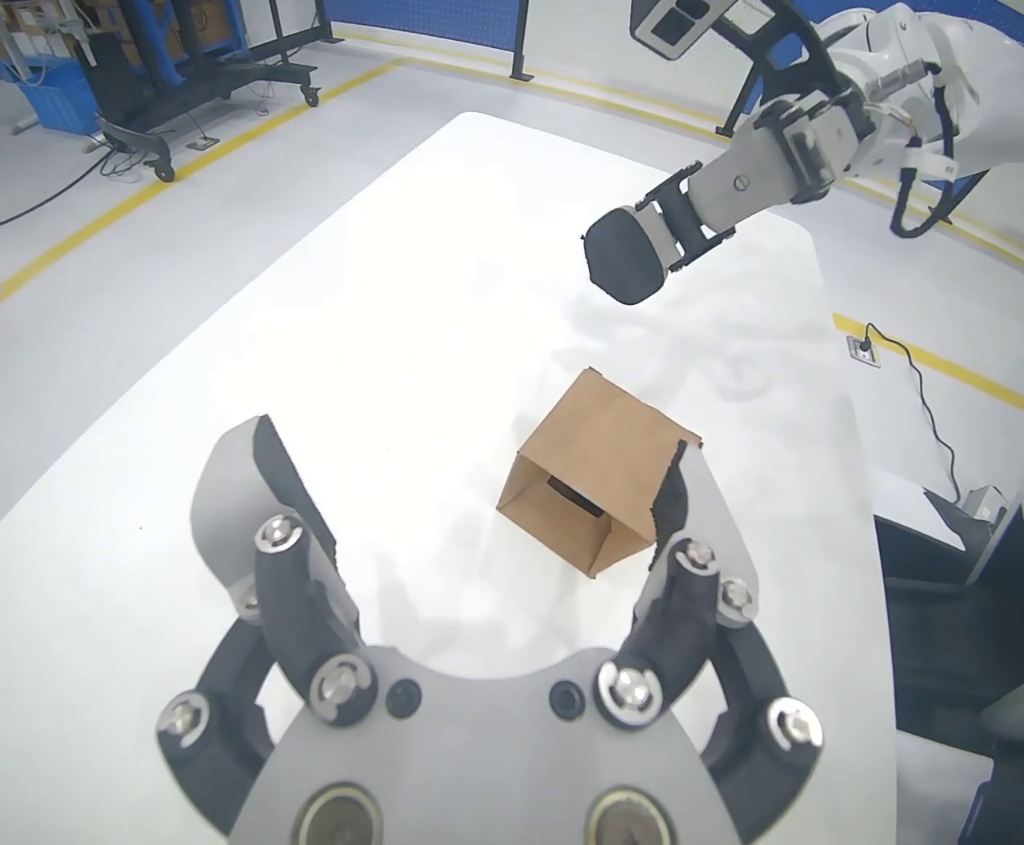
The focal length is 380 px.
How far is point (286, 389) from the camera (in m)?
0.296
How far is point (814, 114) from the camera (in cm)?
17.5
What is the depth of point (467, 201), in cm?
47.4
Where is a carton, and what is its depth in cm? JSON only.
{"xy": [601, 478], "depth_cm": 19.4}
